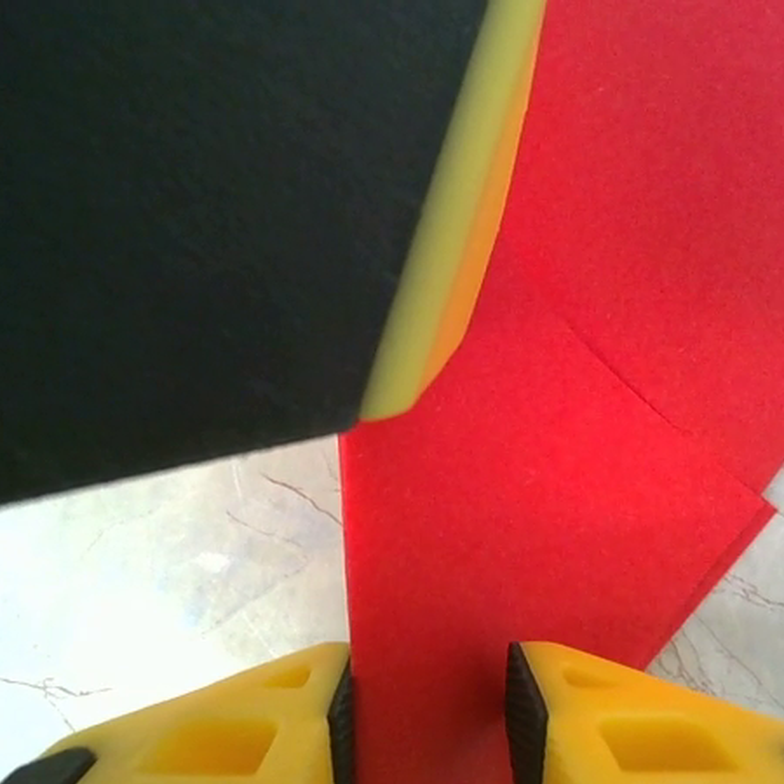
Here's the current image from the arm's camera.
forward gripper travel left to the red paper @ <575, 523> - 1.7 cm
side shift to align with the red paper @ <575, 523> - right by 2.0 cm
